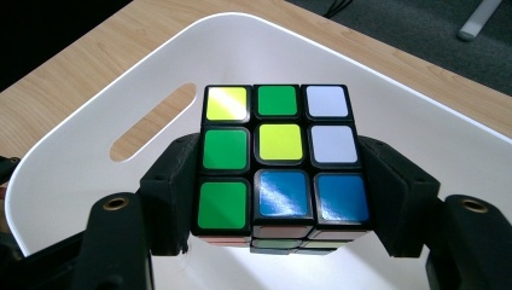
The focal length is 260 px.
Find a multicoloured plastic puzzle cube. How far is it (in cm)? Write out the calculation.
Position in the image: (280, 160)
Edge pixels: (198, 169), (362, 169)
Apparent size = 362 - 198 = 164 px
Actual size ≈ 5.5 cm
Depth = focal length * actual size / apparent size = 260 * 5.5 / 164 = 8.7 cm
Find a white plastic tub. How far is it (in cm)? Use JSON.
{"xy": [387, 91], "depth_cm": 14.7}
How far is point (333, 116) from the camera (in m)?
0.097
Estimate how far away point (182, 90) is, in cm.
34.2
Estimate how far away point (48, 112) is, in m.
0.343
